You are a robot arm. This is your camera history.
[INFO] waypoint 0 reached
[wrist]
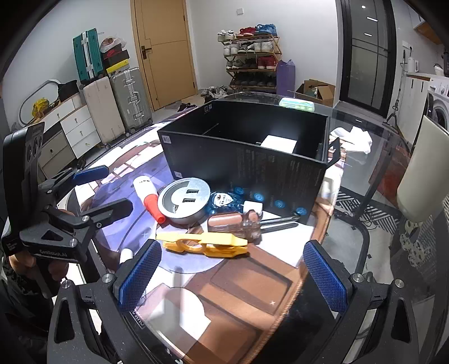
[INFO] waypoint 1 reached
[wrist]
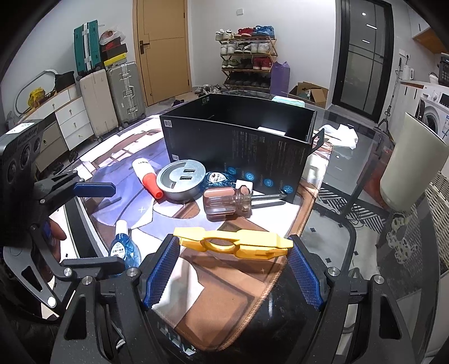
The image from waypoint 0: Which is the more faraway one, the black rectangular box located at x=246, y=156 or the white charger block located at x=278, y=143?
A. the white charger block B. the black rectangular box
A.
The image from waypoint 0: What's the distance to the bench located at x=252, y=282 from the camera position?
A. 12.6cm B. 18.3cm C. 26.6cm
A.
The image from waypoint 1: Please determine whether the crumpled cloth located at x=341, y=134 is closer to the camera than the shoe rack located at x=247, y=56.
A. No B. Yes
B.
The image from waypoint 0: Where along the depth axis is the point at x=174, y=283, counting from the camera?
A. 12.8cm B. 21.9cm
A.
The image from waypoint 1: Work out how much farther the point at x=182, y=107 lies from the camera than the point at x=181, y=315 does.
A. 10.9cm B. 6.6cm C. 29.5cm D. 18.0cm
A.
